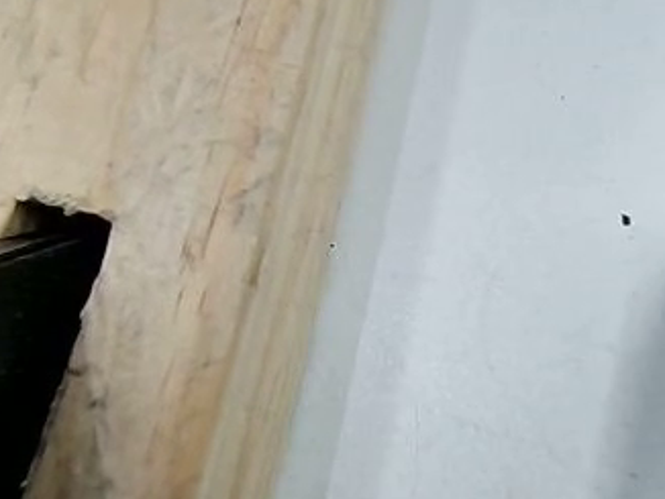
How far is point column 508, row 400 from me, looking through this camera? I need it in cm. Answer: I'd say 10.4 cm.
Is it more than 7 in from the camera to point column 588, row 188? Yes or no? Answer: No
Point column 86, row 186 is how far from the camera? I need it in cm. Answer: It's about 9.1 cm away.
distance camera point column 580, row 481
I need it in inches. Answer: Approximately 3.9 in.
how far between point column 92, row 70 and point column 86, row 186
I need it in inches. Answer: Estimated: 0.7 in.
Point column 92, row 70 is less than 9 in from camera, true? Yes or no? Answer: Yes
